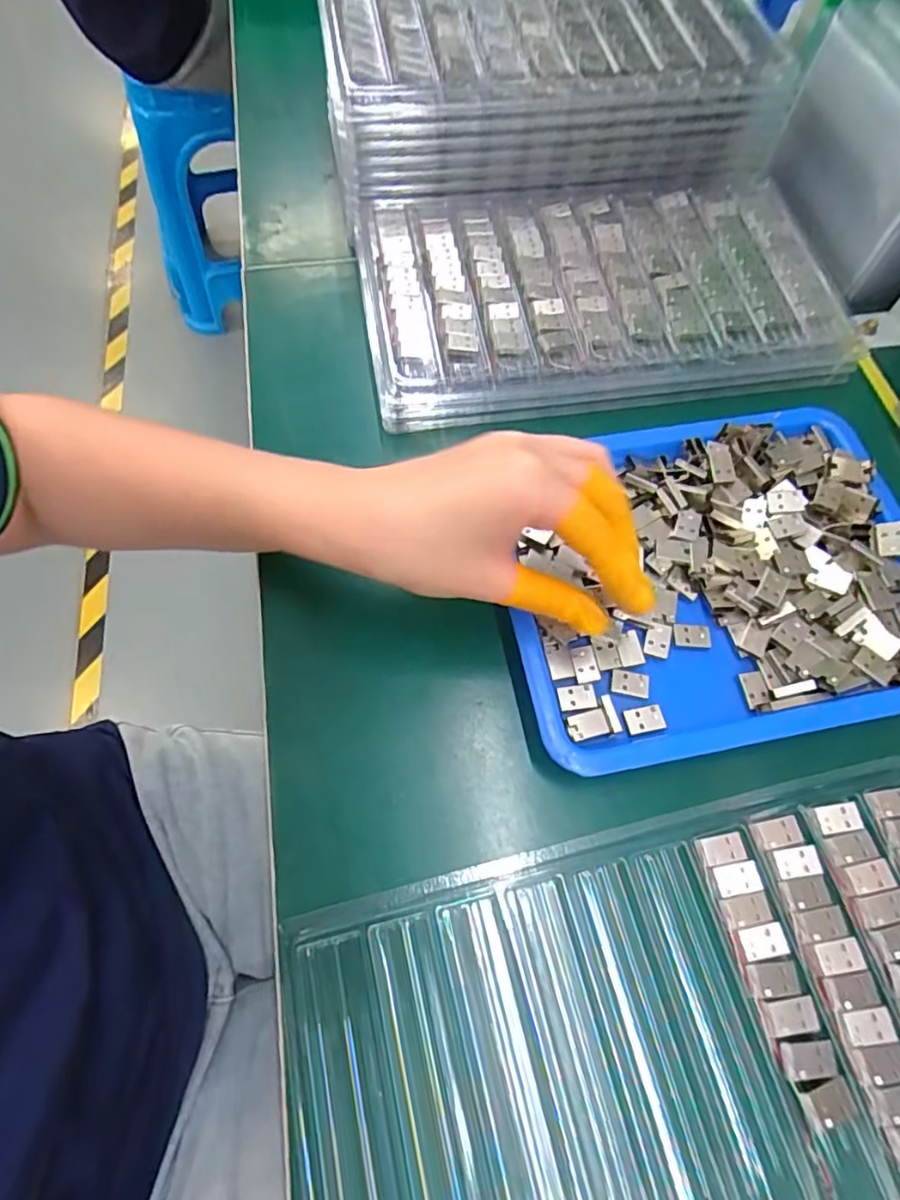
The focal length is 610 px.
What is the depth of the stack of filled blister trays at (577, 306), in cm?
39.0
